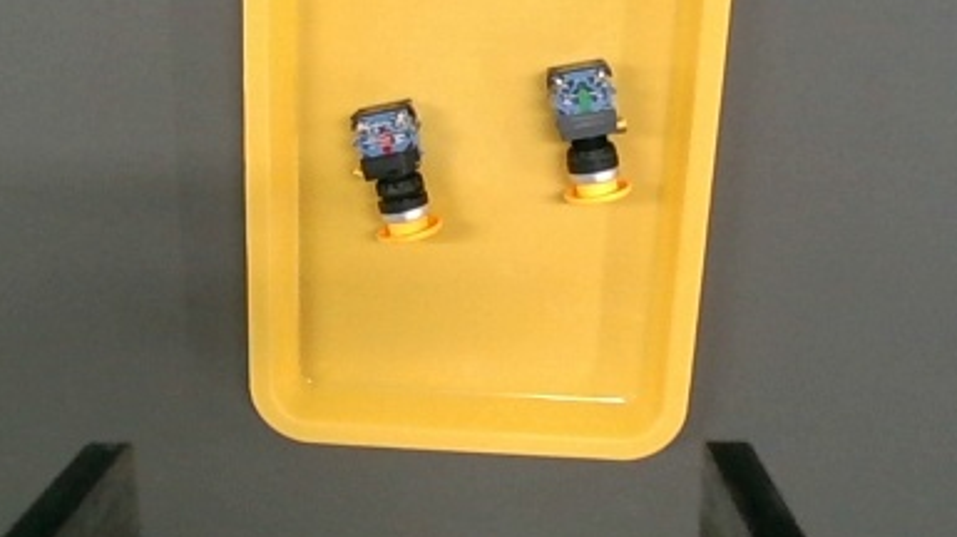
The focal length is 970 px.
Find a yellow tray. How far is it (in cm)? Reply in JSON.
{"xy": [533, 331], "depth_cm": 59.8}
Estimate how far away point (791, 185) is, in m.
0.569
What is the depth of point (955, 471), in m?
0.610
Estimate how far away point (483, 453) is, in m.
0.621
